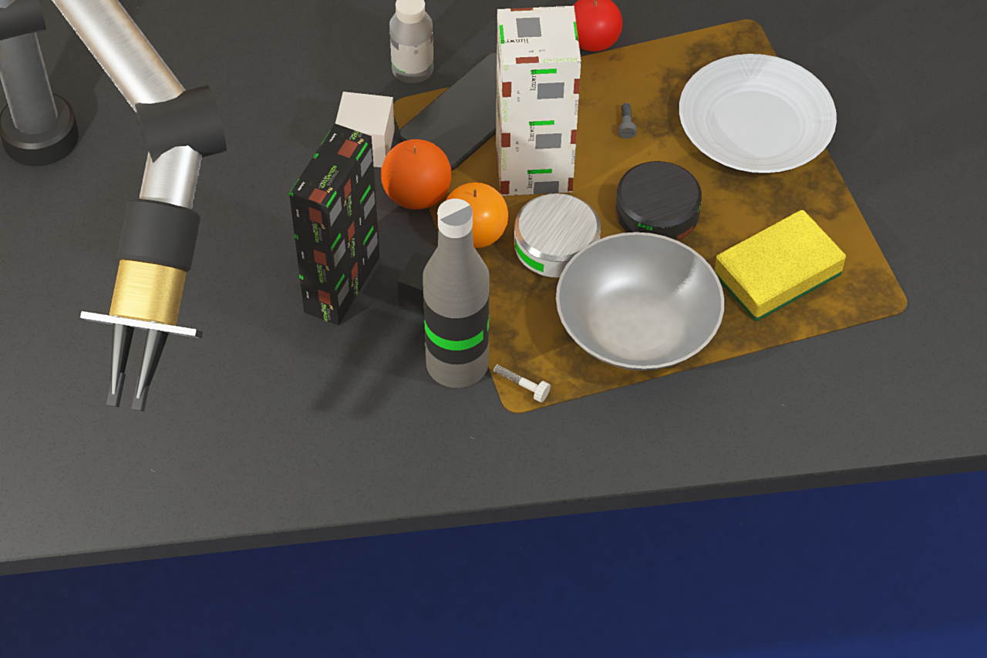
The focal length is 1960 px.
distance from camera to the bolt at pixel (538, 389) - 6 ft
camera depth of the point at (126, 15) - 6 ft
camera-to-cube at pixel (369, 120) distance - 7 ft
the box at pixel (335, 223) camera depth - 6 ft
